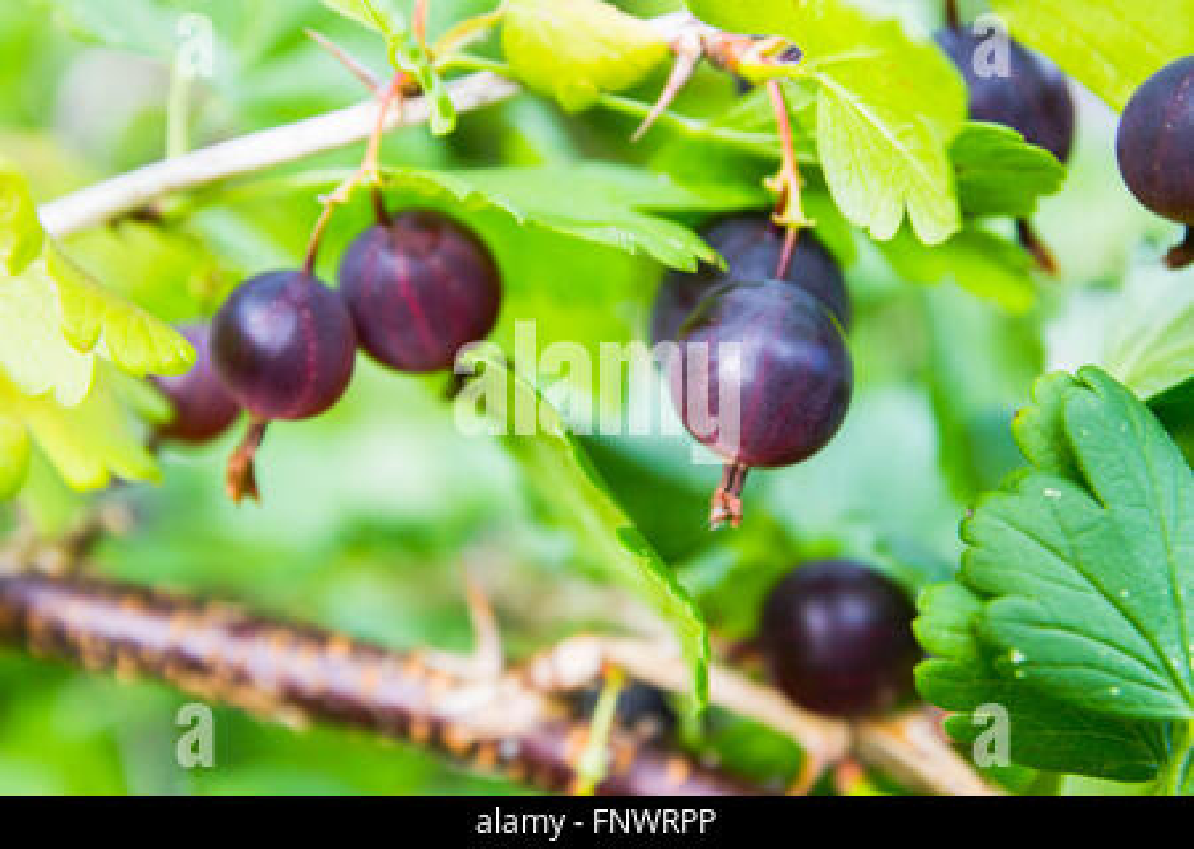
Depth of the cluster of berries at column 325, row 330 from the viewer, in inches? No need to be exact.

About 6 inches

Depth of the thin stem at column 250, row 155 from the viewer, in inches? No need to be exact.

About 6 inches

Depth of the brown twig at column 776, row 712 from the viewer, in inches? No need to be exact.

About 7 inches

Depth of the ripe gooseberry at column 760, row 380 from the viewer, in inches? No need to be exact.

About 6 inches

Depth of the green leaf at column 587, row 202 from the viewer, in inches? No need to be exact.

About 6 inches

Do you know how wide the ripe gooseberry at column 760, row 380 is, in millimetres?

About 14 millimetres

